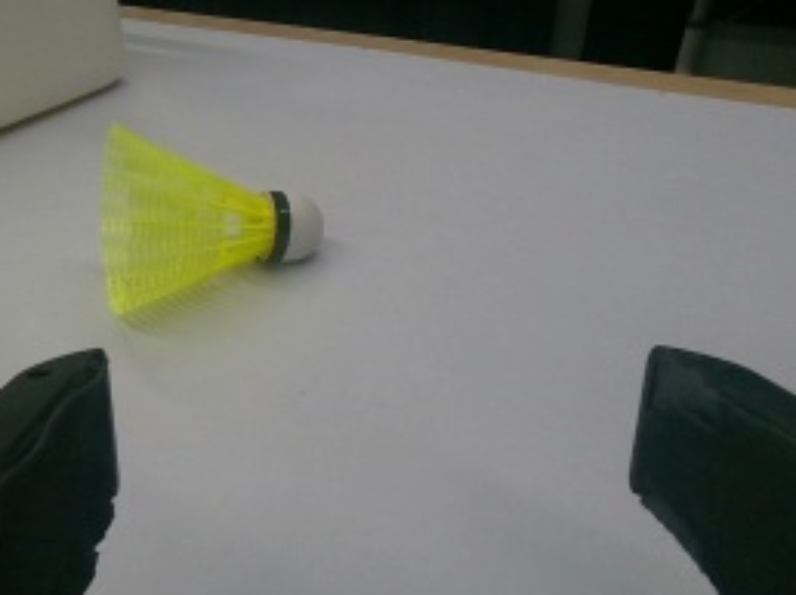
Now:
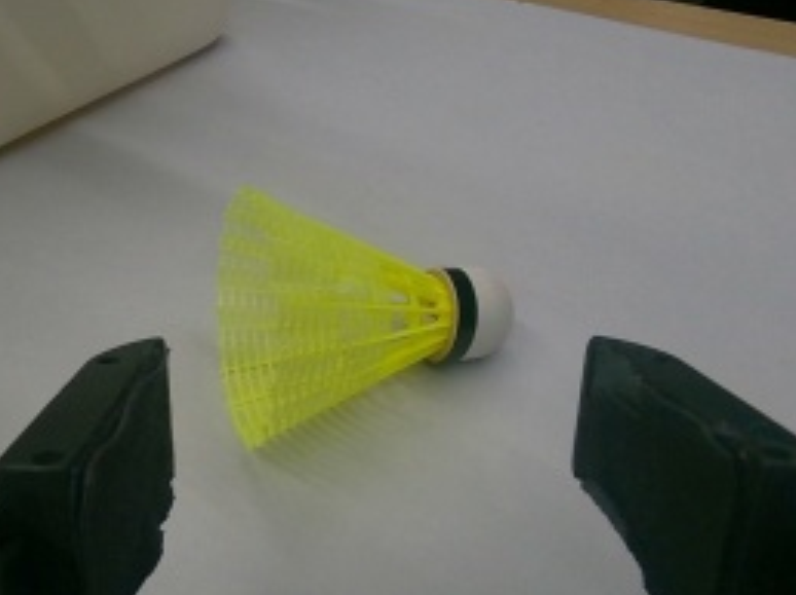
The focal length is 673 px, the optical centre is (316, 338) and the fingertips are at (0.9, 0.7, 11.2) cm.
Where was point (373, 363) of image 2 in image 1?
[212, 252]
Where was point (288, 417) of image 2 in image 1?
[148, 295]
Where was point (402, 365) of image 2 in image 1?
[235, 259]
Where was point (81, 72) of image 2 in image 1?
[1, 95]
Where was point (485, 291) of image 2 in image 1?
[298, 206]
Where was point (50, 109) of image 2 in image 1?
out of view
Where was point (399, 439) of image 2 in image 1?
[237, 311]
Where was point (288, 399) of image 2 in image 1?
[147, 283]
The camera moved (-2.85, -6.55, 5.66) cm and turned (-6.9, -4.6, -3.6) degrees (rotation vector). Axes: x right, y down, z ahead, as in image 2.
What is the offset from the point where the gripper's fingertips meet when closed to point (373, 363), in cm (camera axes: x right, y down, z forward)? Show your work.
Match in image 1: (212, 252)
Lens distortion: small
Without the rotation = (212, 252) rotated by (6.9, 4.6, 3.6) degrees = (273, 164)
Disparity in y = 164 − 363 = -199 px
Pixels from centre = 164 − 338 = -174 px
Depth = (focal length × move down − pixels from centre × move ahead) / disparity = (673 × (-6.55) − (-174) × 5.66) / (-199) = (-4408.15 − (-984.84)) / (-199) = -3423.31 / (-199) = 17.2 cm
Right of the camera = (x − centre x) × depth / focal length = (373 − 316) × 17.2 / 673 = 1.5 cm
Down from the camera = (y − centre y) × depth / focal length = (363 − 338) × 17.2 / 673 = 0.6 cm
Offset = (right, down, depth) − fingertips = (1.5, 0.6, 17.2) − (0.9, 0.7, 11.2) = (0.6, -0.1, 6.0) cm
Would the fingertips close on that exact spot? no
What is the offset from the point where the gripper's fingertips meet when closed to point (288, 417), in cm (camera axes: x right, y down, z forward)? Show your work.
Match in image 1: (148, 295)
Lens distortion: small
Without the rotation = (148, 295) rotated by (6.9, 4.6, 3.6) degrees = (208, 205)
Disparity in y = 205 − 417 = -212 px
Pixels from centre = 205 − 338 = -133 px
Depth = (focal length × move down − pixels from centre × move ahead) / disparity = (673 × (-6.55) − (-133) × 5.66) / (-212) = (-4408.15 − (-752.78)) / (-212) = -3655.37 / (-212) = 17.2 cm
Right of the camera = (x − centre x) × depth / focal length = (288 − 316) × 17.2 / 673 = -0.7 cm
Down from the camera = (y − centre y) × depth / focal length = (417 − 338) × 17.2 / 673 = 2.0 cm
Offset = (right, down, depth) − fingertips = (-0.7, 2.0, 17.2) − (0.9, 0.7, 11.2) = (-1.6, 1.3, 6.0) cm
Would the fingertips close on that exact spot? no
